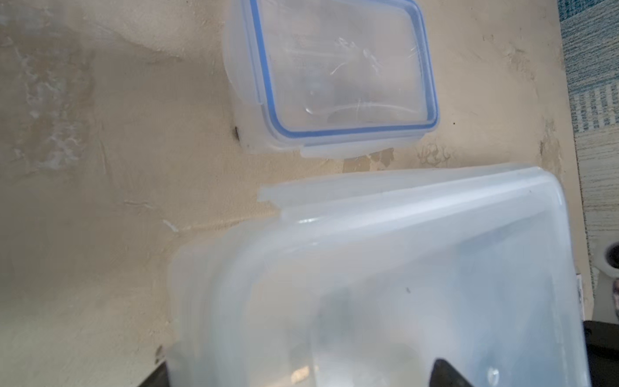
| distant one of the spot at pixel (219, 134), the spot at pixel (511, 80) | the spot at pixel (511, 80) |
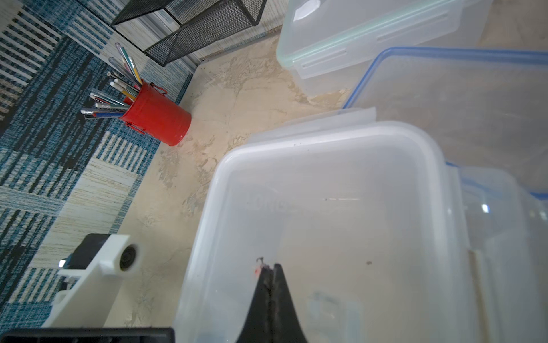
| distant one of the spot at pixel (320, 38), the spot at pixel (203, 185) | the spot at pixel (203, 185) |
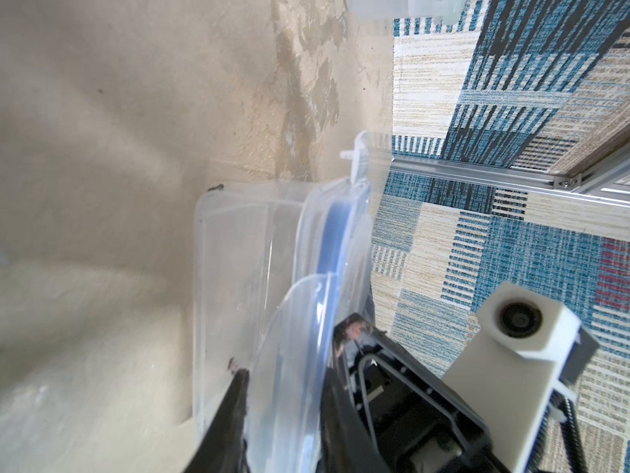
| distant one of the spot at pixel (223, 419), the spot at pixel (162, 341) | the spot at pixel (162, 341) |
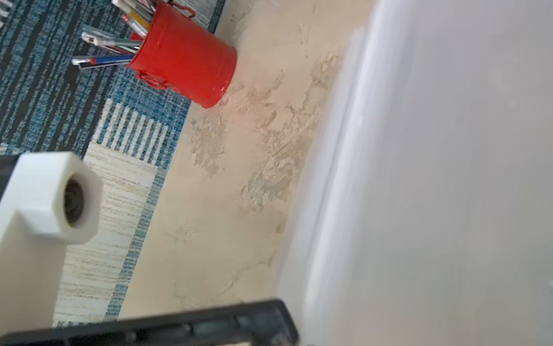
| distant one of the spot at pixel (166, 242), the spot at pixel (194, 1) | the spot at pixel (194, 1) |
